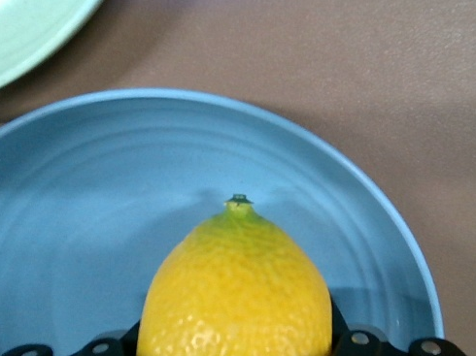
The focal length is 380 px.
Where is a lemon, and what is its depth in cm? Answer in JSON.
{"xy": [236, 320], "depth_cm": 9.2}
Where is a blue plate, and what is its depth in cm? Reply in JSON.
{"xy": [83, 191], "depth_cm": 13.9}
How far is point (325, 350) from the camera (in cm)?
10.1
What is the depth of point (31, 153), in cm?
12.5
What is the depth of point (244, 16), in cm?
13.4
